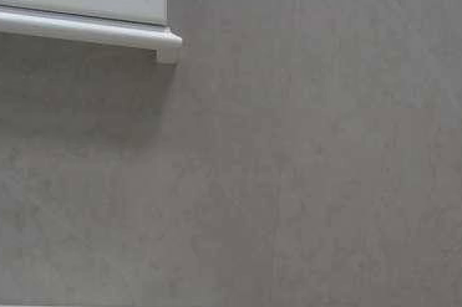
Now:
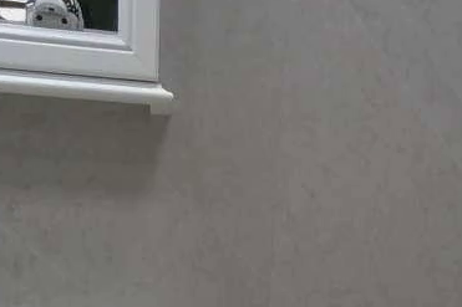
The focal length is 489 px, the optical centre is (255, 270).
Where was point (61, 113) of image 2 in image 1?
[64, 58]
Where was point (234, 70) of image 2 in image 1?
[244, 17]
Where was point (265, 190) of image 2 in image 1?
[273, 145]
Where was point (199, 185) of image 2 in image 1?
[206, 138]
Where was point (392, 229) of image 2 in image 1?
[399, 188]
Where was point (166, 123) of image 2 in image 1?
[173, 71]
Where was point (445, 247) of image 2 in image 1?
[451, 209]
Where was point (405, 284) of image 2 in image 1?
[410, 244]
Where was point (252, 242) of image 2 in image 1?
[257, 199]
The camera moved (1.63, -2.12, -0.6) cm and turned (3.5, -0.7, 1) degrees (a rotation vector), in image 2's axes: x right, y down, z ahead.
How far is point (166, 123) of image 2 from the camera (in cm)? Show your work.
Same point in image 1: (173, 71)
Lens distortion: small
With the camera's turn undone = (173, 71) rotated by (-3.5, 0.7, -1) degrees = (178, 107)
Shift in y = 107 - 123 = -16 px
Pixels from centre = 107 - 270 = -163 px
Depth = (focal length · move down - pixels from centre · move ahead) / shift = (489 · (-2.12) - (-163) · (-0.6)) / (-16) = (-1036.68 - 97.8) / (-16) = -1134.48 / (-16) = 70.9 cm
